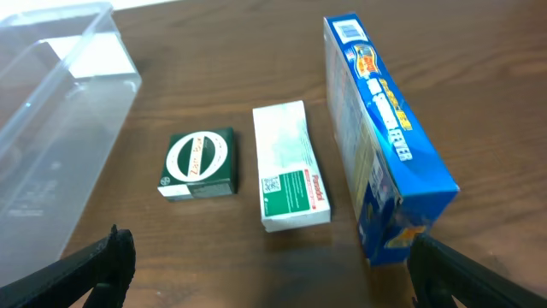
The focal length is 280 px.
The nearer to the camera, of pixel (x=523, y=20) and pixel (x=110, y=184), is pixel (x=110, y=184).
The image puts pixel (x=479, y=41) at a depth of 34.1 centimeters.
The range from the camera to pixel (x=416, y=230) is 14.5 centimeters.
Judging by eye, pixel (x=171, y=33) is 45.2 centimeters from the camera.
